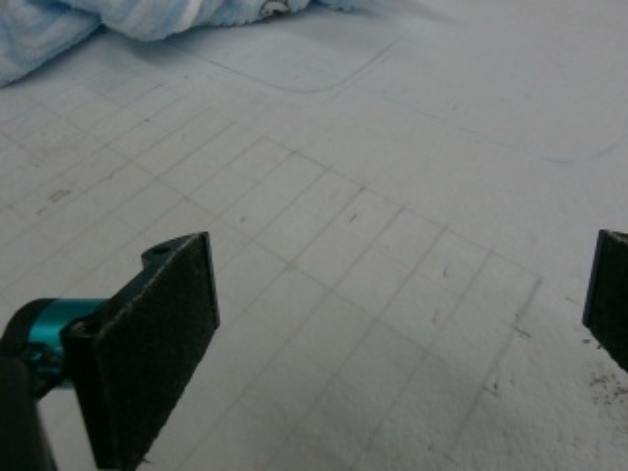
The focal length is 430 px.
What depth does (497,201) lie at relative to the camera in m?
0.170

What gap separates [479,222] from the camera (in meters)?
0.164

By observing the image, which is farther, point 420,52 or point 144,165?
point 420,52

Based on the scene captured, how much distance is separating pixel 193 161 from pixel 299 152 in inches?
1.91

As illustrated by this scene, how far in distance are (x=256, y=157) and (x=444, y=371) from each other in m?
0.123

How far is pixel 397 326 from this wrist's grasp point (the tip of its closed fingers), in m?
0.039

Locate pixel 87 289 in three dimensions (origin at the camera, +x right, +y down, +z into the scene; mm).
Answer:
(-81, 20, 162)

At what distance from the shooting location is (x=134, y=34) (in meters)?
0.254

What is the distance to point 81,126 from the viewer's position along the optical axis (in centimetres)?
22.3

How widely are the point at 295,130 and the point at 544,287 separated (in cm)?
13.0

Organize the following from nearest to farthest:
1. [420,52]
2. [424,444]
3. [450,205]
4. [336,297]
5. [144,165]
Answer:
1. [424,444]
2. [336,297]
3. [450,205]
4. [144,165]
5. [420,52]

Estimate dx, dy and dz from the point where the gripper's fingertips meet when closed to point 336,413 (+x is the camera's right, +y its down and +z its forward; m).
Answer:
(-0.013, 0.046, 0.015)

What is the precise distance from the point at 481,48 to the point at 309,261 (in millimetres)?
176

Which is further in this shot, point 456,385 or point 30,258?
point 30,258

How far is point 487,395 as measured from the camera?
0.124 meters

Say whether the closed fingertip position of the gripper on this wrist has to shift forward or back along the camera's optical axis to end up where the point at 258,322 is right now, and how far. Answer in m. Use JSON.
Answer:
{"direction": "forward", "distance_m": 0.036}

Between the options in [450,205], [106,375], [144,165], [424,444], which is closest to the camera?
[106,375]

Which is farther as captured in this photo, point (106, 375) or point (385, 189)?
point (385, 189)

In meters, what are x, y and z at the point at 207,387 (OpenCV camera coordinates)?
(-0.032, 0.047, 0.135)

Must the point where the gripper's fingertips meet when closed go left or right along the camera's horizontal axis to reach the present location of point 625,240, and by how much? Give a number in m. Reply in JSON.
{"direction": "right", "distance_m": 0.044}

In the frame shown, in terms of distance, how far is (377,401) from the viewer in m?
0.127

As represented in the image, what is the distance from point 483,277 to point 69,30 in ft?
0.884

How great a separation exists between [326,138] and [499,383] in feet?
0.425

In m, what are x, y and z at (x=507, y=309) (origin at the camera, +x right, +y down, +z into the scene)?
(0.066, 0.025, 0.140)

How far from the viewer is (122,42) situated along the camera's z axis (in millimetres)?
274

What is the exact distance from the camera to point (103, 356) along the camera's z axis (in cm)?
6.4

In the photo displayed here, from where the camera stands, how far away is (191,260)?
0.094 m
